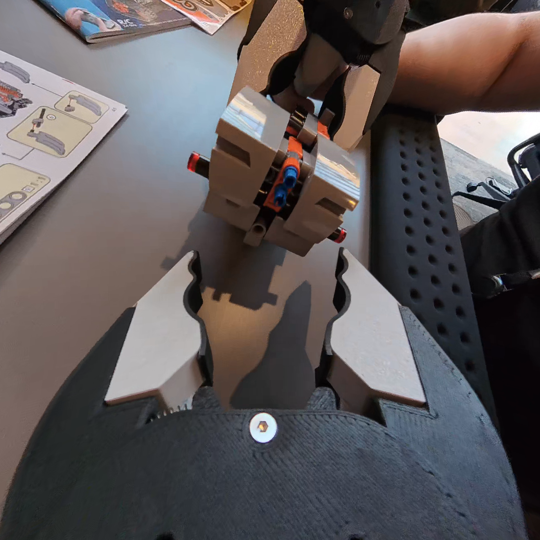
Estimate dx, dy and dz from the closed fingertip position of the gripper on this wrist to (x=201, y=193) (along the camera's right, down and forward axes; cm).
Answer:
(-5.3, -4.5, 2.3)

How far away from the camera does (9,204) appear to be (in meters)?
0.125

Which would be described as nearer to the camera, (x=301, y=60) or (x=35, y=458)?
(x=35, y=458)

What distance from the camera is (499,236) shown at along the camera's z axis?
0.262 metres

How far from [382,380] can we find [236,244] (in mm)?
130

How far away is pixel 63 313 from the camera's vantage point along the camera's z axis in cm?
12.0

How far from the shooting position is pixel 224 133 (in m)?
0.085

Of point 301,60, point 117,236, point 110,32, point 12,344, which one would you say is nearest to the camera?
point 12,344

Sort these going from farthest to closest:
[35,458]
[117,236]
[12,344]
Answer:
1. [117,236]
2. [12,344]
3. [35,458]

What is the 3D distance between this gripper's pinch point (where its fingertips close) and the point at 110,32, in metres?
0.246

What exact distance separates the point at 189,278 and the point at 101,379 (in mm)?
50

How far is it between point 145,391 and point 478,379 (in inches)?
8.76

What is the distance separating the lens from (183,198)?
0.169 metres

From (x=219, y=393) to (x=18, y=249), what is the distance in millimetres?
137

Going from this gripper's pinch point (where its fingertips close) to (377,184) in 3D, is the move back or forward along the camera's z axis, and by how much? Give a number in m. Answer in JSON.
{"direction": "forward", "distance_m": 0.087}

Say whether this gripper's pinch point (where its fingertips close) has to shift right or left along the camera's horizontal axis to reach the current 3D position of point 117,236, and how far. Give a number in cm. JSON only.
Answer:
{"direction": "left", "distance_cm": 9.6}

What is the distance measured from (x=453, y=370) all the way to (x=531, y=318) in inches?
8.75

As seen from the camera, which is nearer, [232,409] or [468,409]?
[468,409]

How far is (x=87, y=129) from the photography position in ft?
0.532

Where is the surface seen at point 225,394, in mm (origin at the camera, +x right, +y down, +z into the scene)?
(-25, 72, 130)

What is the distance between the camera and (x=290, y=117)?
0.120 metres

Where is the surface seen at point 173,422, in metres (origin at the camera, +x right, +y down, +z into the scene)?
(-0.022, 0.034, 0.051)

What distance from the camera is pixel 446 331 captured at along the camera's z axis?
178 mm

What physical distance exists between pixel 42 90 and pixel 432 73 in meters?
0.381

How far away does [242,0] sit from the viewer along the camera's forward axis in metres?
0.310

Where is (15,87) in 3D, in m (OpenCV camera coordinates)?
(-0.175, -0.126, 0.156)

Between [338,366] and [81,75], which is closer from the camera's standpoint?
[338,366]
